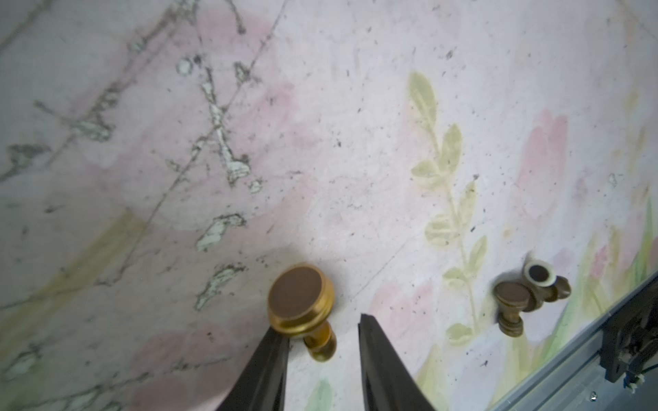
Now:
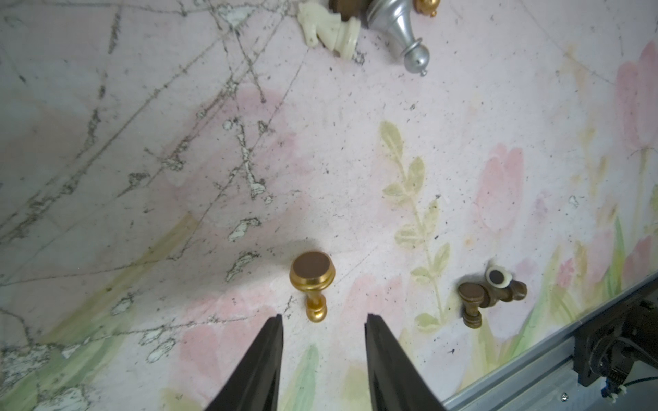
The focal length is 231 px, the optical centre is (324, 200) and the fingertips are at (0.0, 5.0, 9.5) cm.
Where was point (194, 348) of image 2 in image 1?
[153, 409]
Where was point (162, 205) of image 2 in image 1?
[79, 199]
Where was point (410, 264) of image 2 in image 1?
[443, 265]
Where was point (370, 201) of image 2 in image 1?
[396, 185]
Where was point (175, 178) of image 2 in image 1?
[98, 154]
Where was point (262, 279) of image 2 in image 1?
[250, 302]
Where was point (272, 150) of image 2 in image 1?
[258, 111]
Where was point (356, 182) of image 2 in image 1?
[378, 159]
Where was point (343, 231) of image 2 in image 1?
[362, 227]
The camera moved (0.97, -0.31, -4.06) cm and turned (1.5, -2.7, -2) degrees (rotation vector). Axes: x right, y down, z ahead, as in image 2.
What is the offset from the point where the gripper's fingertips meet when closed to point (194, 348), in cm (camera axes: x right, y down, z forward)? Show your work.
Match in image 1: (153, 409)
Lens distortion: small
Without the rotation = (153, 409) rotated by (-1.5, 2.7, 2) degrees = (158, 407)
Parallax in y = 407 - 348 = 59 px
Pixels from centre = 407 - 200 = 207 px
Depth = (focal length · move down - pixels from centre · move ahead) / parallax = (231 · (-0.31) - 207 · (-4.06)) / 59 = (-71.61 - (-840.42)) / 59 = 768.81 / 59 = 13.0 cm
Right of the camera ≈ -7.4 cm
Down from the camera ≈ 7.8 cm
Offset = (right, down, depth) - fingertips = (-7.4, 7.8, 13.0) - (0.0, 5.0, 9.5) = (-7.4, 2.8, 3.5) cm
Between the fingers? no
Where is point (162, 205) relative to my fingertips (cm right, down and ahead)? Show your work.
Match in image 1: (79, 199)
Lens distortion: small
Without the rotation = (79, 199) rotated by (-1.5, 2.7, 2) degrees = (101, 197)
Parallax in x = 101 - 162 = -61 px
Pixels from centre = 101 - 324 = -223 px
Depth = (focal length · move right - pixels from centre · move ahead) / parallax = (231 · 0.97 - (-223) · (-4.06)) / (-61) = (224.07 - 905.38) / (-61) = -681.31 / (-61) = 11.2 cm
Right of the camera = (x - centre x) · depth / focal length = (162 - 324) · 11.2 / 231 = -7.9 cm
Down from the camera = (y - centre y) · depth / focal length = (205 - 200) · 11.2 / 231 = 0.2 cm
Offset = (right, down, depth) - fingertips = (-7.9, 0.2, 11.2) - (0.0, 5.0, 9.5) = (-7.9, -4.8, 1.7) cm
Between the fingers? no
